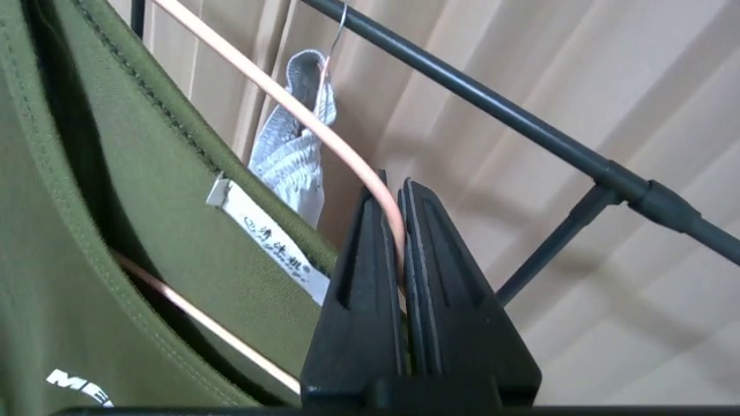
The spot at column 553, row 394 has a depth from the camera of 91 centimetres.
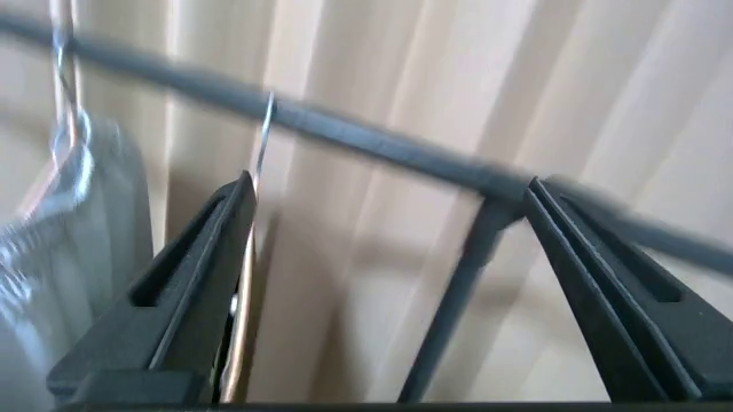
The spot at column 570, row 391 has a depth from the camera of 68 centimetres.
